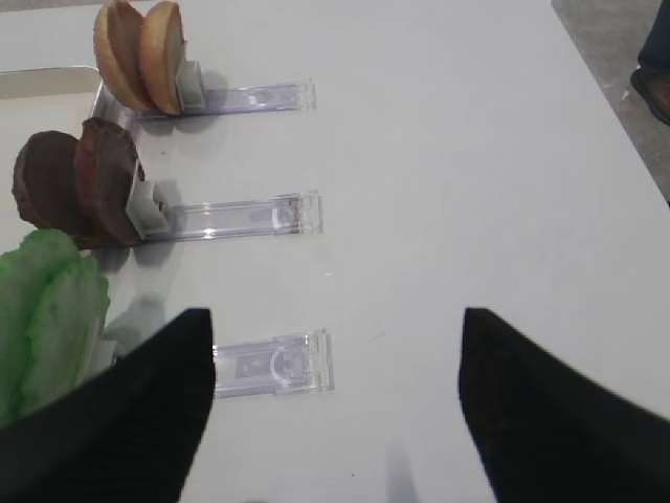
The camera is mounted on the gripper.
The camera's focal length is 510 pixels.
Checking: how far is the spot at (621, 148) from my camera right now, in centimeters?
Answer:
40.7 cm
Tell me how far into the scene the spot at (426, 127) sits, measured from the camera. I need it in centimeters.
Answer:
42.1 cm
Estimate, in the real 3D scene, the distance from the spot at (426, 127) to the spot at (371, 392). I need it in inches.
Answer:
9.0 in
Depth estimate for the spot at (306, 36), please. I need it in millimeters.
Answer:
504 mm
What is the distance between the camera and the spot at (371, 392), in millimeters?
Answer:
284 mm
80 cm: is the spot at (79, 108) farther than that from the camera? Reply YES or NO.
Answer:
NO
